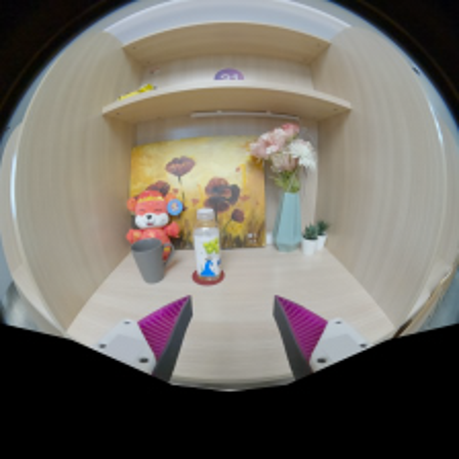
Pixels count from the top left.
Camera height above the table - 282 mm.
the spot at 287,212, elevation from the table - 143 mm.
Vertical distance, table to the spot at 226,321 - 0 mm.
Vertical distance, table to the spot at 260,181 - 233 mm.
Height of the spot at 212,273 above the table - 27 mm.
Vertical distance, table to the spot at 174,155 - 340 mm.
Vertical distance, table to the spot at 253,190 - 202 mm.
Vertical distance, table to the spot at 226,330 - 0 mm.
